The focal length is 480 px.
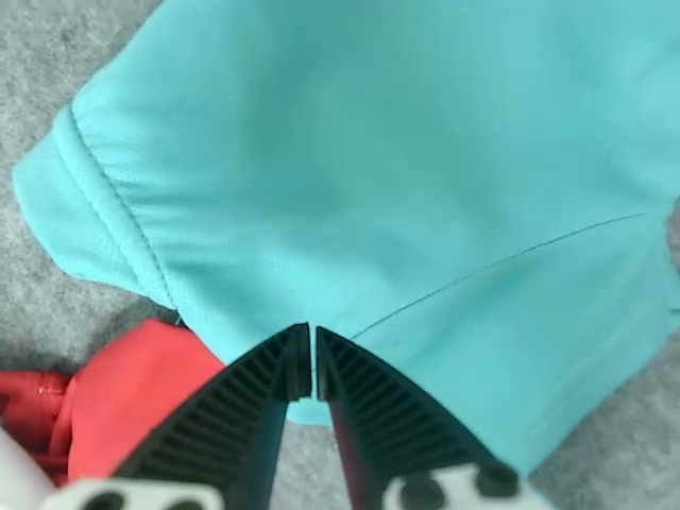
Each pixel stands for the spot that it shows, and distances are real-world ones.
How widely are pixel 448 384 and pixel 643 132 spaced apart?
0.344 ft

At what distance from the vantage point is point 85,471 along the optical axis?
171mm

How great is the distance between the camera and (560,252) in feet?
0.520

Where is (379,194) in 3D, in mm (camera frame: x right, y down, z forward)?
(14, -20, 155)

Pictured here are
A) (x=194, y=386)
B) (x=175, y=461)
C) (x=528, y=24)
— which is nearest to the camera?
(x=175, y=461)

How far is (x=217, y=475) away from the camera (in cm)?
8.1

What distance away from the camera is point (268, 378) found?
10.6 cm

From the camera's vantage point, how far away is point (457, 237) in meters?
0.157

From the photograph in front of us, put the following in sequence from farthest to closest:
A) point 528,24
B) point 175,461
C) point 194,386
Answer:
point 194,386, point 528,24, point 175,461

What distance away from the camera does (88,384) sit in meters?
0.170

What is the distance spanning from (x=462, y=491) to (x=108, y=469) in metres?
0.146

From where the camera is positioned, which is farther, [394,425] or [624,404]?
[624,404]

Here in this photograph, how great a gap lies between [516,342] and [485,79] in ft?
0.287

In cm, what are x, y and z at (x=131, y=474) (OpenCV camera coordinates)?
(-3.4, 3.6, 8.0)

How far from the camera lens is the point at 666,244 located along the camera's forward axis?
0.166 metres

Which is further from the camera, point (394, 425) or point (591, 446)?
point (591, 446)

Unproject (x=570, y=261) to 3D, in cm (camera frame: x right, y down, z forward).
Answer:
(7.7, 0.2, 15.9)

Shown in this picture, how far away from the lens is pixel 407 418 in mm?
94

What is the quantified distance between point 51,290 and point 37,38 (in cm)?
9.3

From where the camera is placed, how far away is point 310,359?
0.126 metres

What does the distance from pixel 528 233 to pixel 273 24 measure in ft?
0.343

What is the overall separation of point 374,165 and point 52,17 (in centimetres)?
12.3

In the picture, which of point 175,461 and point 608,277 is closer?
point 175,461
